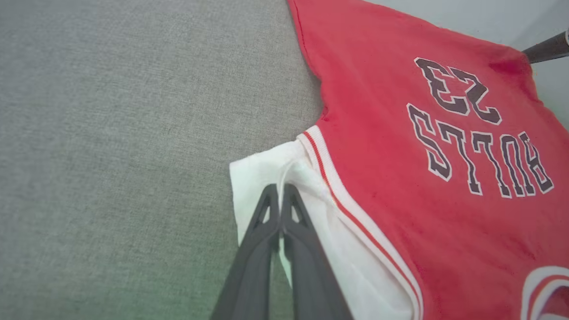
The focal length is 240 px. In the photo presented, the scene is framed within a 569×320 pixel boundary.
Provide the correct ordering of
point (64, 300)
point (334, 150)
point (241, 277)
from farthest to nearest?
1. point (334, 150)
2. point (64, 300)
3. point (241, 277)

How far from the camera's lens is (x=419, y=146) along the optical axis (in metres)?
0.181

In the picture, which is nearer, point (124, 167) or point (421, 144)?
point (124, 167)

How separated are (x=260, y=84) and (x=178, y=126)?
66 millimetres

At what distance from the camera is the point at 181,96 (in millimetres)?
157

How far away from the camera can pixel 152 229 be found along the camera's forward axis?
4.94 inches

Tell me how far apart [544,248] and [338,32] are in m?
0.245

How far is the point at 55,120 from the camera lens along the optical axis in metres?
0.134

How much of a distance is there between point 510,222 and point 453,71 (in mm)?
159

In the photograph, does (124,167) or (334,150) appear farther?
(334,150)

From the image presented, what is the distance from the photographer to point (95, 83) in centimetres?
14.8

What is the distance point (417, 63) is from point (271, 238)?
9.61 inches

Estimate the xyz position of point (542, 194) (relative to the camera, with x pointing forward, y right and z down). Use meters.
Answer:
(0.205, 0.231, 0.031)

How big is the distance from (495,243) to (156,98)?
0.251 metres

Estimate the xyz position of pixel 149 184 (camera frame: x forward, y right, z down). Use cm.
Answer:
(13.2, -7.5, 1.3)

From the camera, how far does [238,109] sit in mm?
163

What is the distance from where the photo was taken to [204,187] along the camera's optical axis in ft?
0.454

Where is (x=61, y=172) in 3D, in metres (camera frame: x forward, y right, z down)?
(0.125, -0.119, 0.007)

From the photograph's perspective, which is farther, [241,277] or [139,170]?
[139,170]

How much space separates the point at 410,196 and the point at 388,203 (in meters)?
0.019

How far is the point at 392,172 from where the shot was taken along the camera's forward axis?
6.56 inches

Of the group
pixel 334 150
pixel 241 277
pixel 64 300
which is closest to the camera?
pixel 241 277

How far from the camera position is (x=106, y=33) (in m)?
0.168
